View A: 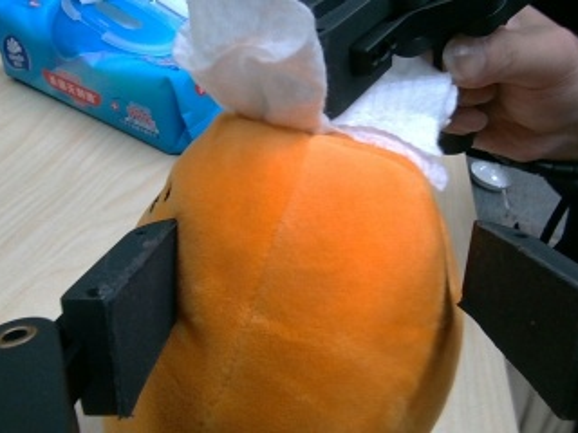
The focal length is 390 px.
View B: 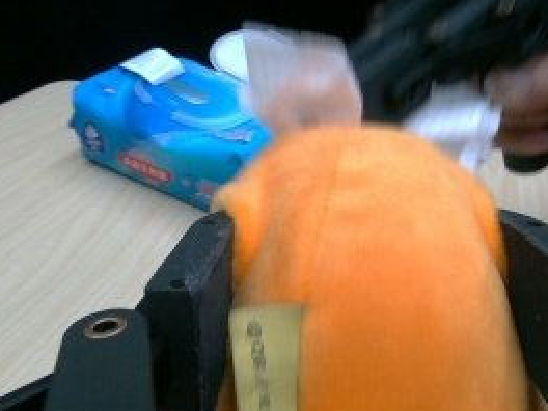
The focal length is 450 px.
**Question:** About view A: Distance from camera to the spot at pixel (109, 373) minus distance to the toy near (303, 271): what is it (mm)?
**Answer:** -25 mm

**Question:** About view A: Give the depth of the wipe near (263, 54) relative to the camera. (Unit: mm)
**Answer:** 80 mm

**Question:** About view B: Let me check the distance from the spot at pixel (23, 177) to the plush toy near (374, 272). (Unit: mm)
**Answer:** 405 mm

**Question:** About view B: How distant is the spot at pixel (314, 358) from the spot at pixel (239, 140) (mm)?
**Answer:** 256 mm

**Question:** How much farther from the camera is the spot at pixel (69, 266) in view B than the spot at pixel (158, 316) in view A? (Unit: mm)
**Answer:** 239 mm

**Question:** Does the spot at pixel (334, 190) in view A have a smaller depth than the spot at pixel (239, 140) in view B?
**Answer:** yes

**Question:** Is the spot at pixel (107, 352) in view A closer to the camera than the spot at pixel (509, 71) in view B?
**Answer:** yes

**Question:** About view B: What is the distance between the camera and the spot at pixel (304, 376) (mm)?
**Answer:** 78 mm

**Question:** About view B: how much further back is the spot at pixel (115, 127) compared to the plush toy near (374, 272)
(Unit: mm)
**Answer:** 292 mm

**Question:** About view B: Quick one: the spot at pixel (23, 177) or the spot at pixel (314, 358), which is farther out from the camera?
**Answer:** the spot at pixel (23, 177)

